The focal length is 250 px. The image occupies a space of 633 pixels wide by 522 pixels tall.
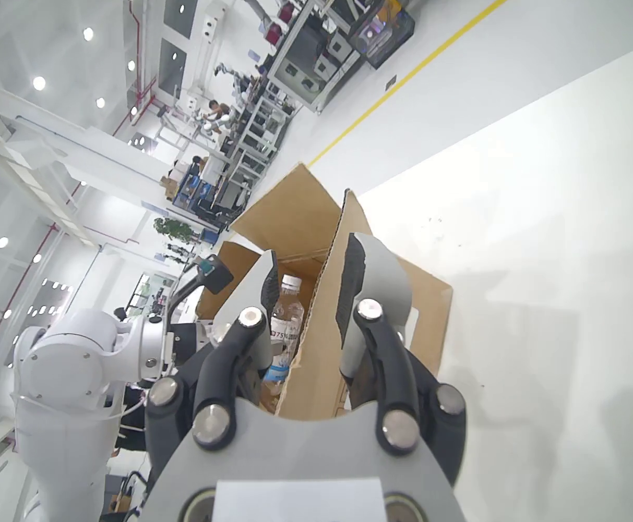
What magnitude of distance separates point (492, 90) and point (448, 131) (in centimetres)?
27.0

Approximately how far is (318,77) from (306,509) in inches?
154.72

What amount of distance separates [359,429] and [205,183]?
625.0 centimetres

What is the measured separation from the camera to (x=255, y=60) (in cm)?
497.1

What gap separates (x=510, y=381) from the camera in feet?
0.84

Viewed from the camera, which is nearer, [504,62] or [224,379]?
[224,379]

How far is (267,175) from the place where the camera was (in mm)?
5019

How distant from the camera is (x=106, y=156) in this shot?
5127 mm

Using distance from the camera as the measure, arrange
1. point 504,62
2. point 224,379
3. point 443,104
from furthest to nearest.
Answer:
1. point 443,104
2. point 504,62
3. point 224,379

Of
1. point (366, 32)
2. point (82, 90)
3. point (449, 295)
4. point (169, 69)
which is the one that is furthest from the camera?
point (169, 69)

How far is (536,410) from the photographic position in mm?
230

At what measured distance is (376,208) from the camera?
0.58 metres

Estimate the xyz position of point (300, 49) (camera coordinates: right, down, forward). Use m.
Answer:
(-0.211, -2.682, 3.015)

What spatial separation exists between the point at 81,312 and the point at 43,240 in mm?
8441

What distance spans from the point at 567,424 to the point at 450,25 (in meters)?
2.48

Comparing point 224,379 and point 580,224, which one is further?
point 580,224

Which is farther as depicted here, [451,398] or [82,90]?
[82,90]

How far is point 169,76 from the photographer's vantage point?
557.4cm

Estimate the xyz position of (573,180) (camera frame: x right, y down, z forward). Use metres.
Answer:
(0.302, -0.094, 0.273)

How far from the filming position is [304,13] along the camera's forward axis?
99.20 inches

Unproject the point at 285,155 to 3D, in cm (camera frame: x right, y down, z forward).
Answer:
(-57.6, -186.2, 439.9)

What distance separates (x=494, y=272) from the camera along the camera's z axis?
31.5 centimetres

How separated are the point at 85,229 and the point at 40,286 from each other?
64.88 inches
